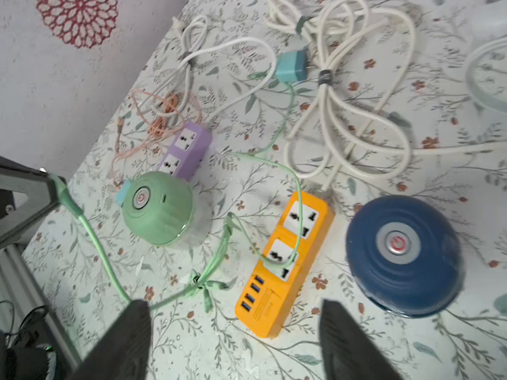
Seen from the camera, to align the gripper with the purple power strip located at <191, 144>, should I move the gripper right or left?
left
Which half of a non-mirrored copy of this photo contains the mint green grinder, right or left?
left
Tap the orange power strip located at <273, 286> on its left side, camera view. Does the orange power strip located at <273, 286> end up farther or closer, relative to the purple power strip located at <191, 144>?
farther
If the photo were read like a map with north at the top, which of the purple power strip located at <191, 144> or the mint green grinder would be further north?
the purple power strip
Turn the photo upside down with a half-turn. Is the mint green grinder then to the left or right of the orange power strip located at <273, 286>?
right
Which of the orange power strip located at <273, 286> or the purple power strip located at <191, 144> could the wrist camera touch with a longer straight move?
the purple power strip
